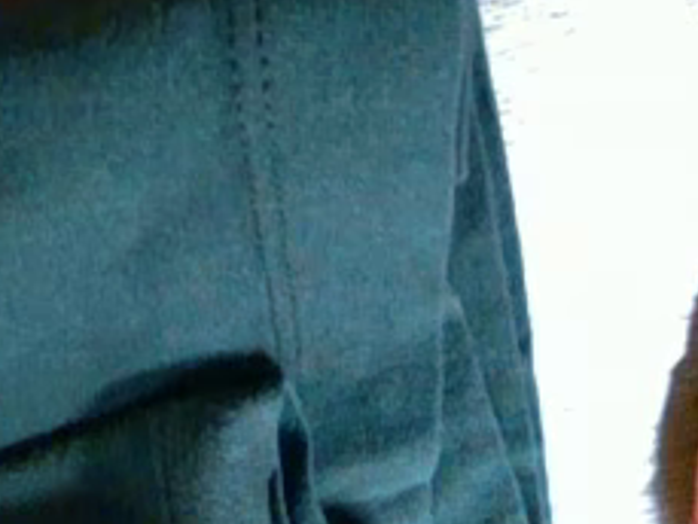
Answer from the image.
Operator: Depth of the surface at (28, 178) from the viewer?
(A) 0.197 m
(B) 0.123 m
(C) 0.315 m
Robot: B
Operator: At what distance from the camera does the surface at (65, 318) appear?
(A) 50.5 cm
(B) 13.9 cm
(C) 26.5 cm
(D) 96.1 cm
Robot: B
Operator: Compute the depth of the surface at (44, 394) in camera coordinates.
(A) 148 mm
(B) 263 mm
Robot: A
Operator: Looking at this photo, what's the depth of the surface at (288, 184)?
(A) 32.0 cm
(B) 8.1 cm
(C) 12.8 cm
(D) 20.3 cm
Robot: C
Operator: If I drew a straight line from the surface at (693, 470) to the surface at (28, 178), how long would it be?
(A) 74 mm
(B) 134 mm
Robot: B
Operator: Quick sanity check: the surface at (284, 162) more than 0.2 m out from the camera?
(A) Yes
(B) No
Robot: B
